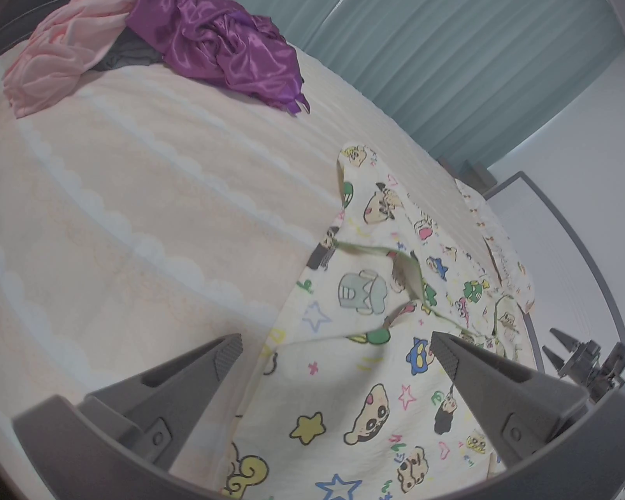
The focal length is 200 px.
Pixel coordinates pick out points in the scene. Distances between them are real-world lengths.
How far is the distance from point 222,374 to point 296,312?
67 millimetres

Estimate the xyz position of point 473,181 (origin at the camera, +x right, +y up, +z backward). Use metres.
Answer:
(1.255, 0.533, -1.231)

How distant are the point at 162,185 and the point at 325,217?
0.151 meters

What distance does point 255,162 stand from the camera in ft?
0.632

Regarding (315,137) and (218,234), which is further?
(315,137)

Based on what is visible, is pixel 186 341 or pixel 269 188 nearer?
pixel 186 341

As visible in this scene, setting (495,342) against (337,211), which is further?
(495,342)

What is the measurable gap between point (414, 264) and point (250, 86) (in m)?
0.305

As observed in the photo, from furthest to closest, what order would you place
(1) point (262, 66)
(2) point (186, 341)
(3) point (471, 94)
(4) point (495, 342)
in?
(3) point (471, 94)
(4) point (495, 342)
(1) point (262, 66)
(2) point (186, 341)

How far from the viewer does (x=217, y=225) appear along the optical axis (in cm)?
14.1

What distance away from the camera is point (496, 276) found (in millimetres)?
568

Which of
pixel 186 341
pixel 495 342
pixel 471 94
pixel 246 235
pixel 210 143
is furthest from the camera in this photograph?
pixel 471 94

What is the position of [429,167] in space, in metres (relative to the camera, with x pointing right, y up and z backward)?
(0.519, 0.368, -0.765)

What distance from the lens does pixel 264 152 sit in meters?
0.208

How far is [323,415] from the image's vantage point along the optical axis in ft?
0.355

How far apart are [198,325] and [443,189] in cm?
89.0

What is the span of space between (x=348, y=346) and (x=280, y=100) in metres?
0.337

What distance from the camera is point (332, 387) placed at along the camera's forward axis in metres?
0.121

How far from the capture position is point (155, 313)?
95 mm

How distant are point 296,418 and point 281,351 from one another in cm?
4.2

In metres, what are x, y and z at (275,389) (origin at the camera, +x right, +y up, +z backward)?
(-0.023, -0.082, -0.106)

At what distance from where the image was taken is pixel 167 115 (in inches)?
6.17

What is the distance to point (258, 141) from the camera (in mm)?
212
